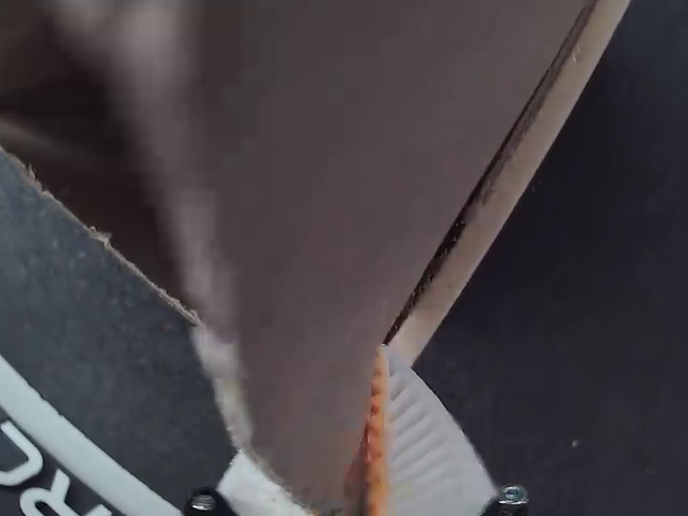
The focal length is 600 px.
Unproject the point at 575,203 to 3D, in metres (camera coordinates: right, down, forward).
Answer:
(0.075, -0.023, 0.185)

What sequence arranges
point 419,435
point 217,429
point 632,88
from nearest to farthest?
point 419,435 < point 632,88 < point 217,429

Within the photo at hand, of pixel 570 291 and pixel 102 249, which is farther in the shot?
pixel 102 249

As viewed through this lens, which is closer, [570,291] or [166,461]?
[570,291]

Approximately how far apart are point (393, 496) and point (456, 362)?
10.3 cm

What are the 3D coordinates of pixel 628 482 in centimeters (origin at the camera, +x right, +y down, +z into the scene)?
(10.7, 8.2, 19.2)

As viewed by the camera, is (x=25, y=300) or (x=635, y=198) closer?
(x=635, y=198)

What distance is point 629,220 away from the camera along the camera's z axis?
180 millimetres

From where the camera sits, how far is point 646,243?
0.588 ft

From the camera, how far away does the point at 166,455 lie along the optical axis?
0.827ft

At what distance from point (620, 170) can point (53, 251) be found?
0.25 meters

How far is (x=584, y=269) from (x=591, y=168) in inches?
1.36

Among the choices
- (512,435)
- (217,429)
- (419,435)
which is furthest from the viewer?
(217,429)

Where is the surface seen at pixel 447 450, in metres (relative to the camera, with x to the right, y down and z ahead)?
(0.019, 0.036, 0.113)

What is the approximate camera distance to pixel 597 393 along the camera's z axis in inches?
7.55

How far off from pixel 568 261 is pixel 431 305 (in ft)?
0.30

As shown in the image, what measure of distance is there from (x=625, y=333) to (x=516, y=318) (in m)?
0.04

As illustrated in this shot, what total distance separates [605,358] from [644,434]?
3.6 cm

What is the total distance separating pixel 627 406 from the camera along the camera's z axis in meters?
0.19

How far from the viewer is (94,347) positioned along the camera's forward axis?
0.26 m

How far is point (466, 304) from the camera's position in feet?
0.66

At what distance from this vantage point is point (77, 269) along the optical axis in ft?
0.82

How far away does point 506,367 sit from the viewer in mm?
201
